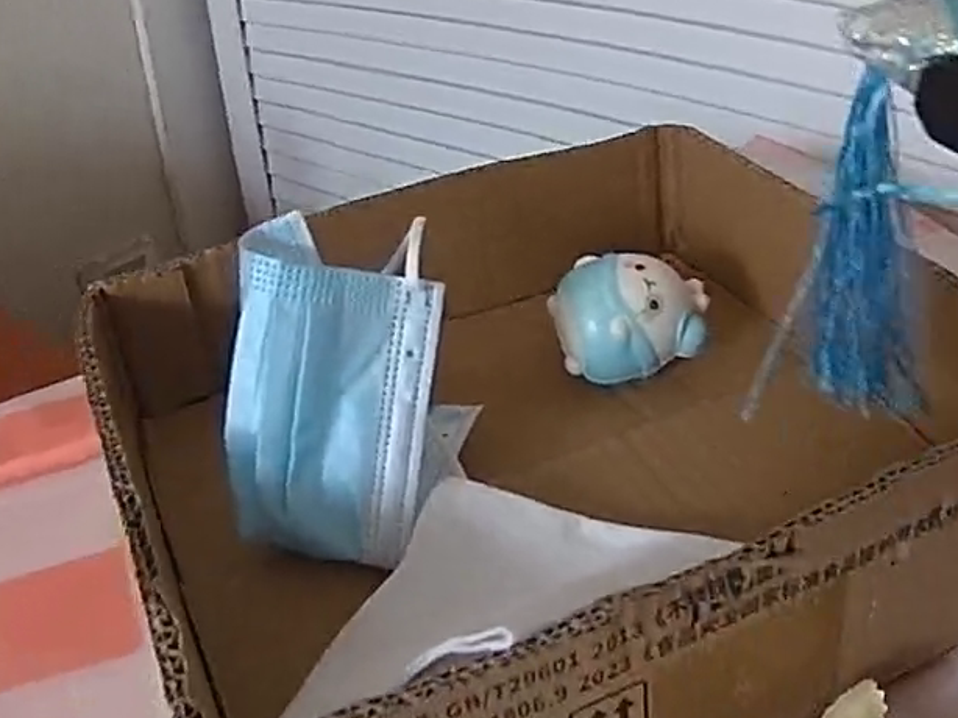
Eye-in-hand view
The breadth of the small blue toy at (626, 316) is about 5.3cm.
In terms of distance to the camera, between the white soft cloth at (496, 568) and the small blue toy at (626, 316) the larger belongs to the small blue toy.
